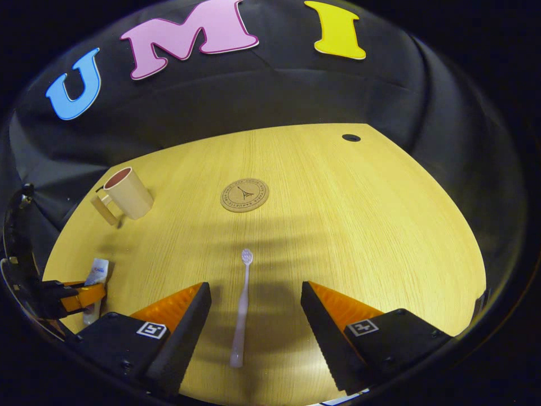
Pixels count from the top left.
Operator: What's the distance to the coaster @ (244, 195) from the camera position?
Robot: Around 33.5 centimeters.
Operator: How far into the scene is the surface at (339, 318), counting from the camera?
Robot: The camera is 8.4 centimeters from the surface at (339, 318).
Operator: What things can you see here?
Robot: There is a mug, a round coaster, a toothbrush, a wooden table, colorful letters on black cloth, and black and orange gripper parts.
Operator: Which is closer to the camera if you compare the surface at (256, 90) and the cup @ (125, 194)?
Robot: The cup @ (125, 194) is closer.
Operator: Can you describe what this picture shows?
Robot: A fisheye view from a gripper shows a light wooden table with a toothbrush, a round coaster and a mug on it, in front of a black cloth with colorful letters.
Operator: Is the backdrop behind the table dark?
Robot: Yes, it's black.
